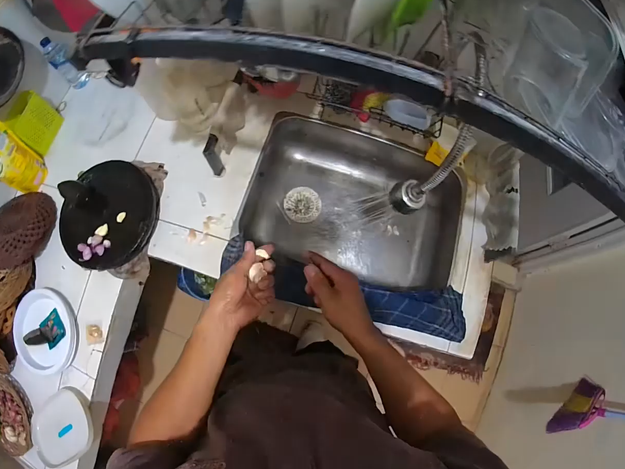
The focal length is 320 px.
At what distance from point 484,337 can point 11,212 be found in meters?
1.888

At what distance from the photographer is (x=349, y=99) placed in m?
0.555

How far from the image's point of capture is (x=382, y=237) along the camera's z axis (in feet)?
2.567

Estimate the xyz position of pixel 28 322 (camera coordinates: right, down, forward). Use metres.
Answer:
(-0.661, 0.213, 0.507)

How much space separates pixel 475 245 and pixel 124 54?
71.4 cm

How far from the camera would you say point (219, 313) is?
0.412m

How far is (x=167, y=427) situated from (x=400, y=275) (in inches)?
23.95

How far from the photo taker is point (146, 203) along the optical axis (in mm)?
593

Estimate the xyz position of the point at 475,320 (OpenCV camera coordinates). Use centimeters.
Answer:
(36.2, 17.4, 60.7)

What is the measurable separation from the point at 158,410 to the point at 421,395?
0.349 meters

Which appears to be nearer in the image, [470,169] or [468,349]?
[468,349]

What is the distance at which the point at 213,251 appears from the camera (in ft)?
2.005

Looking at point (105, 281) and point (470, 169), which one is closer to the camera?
point (105, 281)

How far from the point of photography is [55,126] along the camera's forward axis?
633 mm

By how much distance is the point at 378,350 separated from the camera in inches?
14.98

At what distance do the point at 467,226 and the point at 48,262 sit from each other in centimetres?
100.1

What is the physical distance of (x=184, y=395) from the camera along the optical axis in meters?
0.357

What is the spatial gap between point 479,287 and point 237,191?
56.7 centimetres

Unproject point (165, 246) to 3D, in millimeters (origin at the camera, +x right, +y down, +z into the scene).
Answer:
(-301, 24, 604)

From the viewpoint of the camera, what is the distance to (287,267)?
590mm
